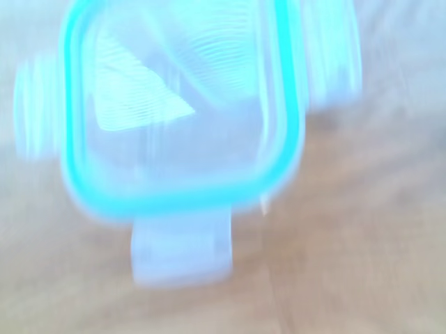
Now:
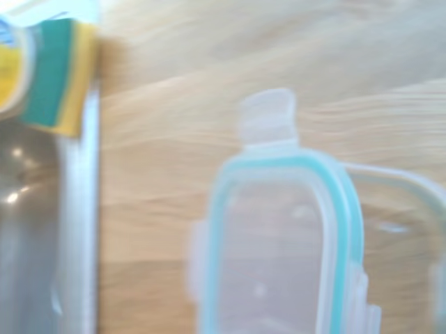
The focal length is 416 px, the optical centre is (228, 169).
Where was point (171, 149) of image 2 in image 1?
[13, 23]
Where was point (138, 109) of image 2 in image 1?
out of view
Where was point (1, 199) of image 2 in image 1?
out of view
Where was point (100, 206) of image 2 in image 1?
out of view
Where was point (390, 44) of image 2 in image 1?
out of view
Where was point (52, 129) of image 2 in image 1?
out of view
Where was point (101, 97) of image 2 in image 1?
out of view
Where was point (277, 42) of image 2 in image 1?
out of view
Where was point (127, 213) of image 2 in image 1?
out of view
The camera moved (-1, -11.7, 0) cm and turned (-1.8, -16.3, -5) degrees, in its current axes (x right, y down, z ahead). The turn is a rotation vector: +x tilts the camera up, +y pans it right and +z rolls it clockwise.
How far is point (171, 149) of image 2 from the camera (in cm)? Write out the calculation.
In image 1: (13, 23)
Lens distortion: small
With the camera's turn undone = (13, 23) rotated by (1.8, 16.3, 5) degrees = (158, 10)
Disparity in y = 10 - 149 = -139 px
Pixels from centre = 10 - 169 = -159 px
Depth = (focal length × move down - pixels from centre × move ahead) / disparity = (416 × (-11.7) - (-159) × 0) / (-139) = (-4867.2 - 0) / (-139) = -4867.2 / (-139) = 35.0 cm
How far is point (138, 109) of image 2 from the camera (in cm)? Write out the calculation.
In image 1: out of view, so can't triangulate
Estimated depth ≈ 37.8 cm
